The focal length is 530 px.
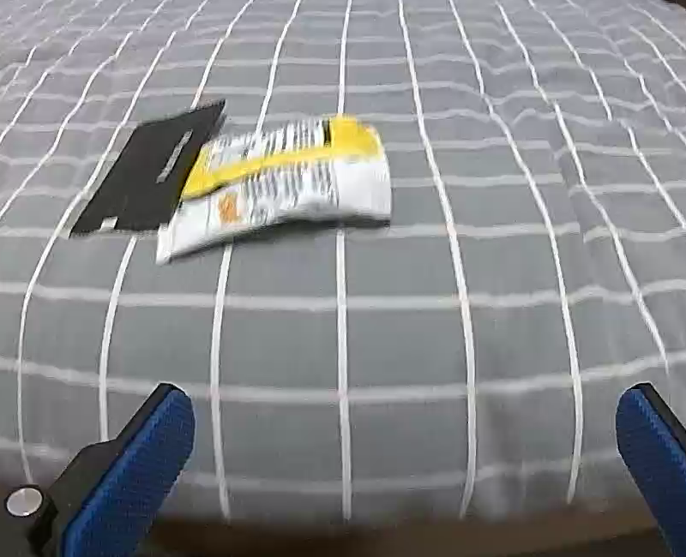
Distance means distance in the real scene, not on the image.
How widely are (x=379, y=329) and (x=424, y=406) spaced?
0.114 feet

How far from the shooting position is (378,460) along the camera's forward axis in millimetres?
194

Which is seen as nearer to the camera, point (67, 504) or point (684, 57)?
point (67, 504)

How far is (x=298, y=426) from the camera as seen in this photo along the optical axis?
0.194m

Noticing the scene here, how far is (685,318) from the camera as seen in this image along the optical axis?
0.209 meters

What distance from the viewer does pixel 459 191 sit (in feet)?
0.830

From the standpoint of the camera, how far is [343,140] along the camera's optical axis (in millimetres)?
246

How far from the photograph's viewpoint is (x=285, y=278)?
217 mm

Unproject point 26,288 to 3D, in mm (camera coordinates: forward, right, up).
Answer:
(221, -152, -7)

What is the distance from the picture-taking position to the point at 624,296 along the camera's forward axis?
0.218m

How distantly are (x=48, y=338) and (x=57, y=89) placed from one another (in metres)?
0.243

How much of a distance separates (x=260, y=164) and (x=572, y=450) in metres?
0.187

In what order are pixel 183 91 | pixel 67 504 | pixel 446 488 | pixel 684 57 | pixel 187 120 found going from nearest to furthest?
pixel 67 504, pixel 446 488, pixel 187 120, pixel 183 91, pixel 684 57

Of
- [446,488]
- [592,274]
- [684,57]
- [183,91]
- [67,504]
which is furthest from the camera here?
[684,57]

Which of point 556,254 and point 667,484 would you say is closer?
point 667,484

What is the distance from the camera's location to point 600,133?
30.4cm

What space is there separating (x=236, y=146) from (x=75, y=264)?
101mm

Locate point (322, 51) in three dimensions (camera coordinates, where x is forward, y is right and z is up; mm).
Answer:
(374, -18, 170)

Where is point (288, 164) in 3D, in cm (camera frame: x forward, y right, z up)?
(23.7, -2.5, 5.1)

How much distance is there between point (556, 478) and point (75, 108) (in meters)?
0.378

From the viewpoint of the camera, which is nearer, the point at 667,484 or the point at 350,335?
the point at 667,484

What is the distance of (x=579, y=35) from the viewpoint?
0.414 meters

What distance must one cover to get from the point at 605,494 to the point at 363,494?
0.110 m
